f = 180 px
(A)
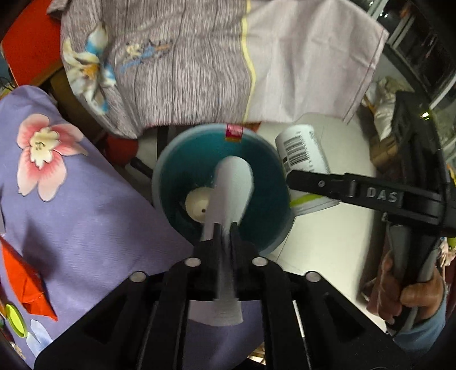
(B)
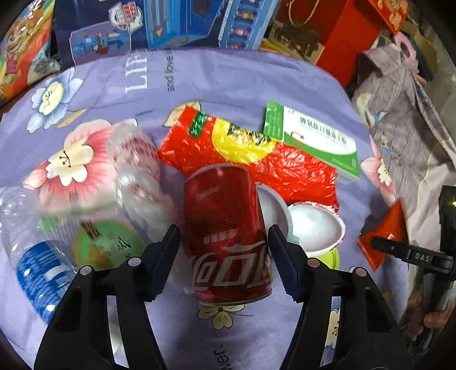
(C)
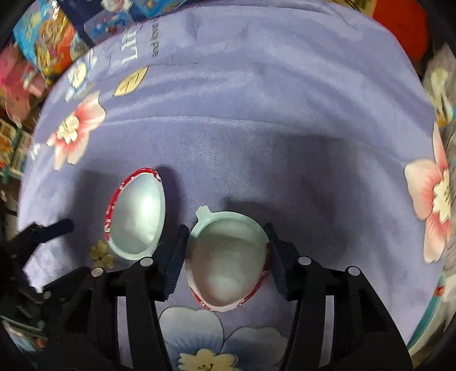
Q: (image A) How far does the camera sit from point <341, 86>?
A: 36.6 centimetres
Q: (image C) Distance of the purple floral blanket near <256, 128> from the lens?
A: 14.3 centimetres
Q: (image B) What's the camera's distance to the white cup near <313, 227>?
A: 15.1 centimetres
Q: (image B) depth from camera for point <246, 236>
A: 10.0 centimetres
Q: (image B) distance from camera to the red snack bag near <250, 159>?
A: 18.6 centimetres
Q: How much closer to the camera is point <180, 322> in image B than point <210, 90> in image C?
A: 4.9 centimetres
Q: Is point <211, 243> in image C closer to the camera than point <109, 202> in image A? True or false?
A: True
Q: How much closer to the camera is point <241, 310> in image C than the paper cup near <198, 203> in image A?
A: 23.1 centimetres
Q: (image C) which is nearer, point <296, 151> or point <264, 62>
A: Point <296, 151>
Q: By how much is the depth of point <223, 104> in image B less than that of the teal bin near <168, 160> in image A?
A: 4.6 centimetres
